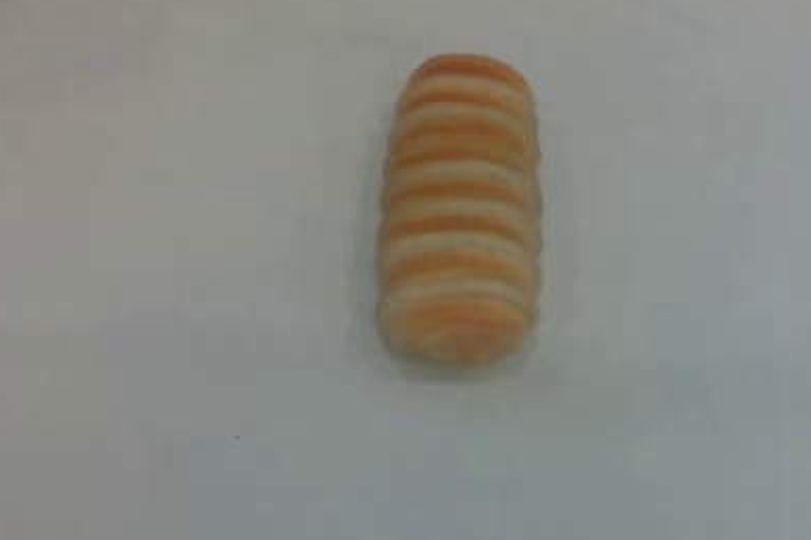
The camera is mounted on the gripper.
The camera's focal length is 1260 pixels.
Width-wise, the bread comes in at 2.4 in.
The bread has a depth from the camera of 18.8 in.
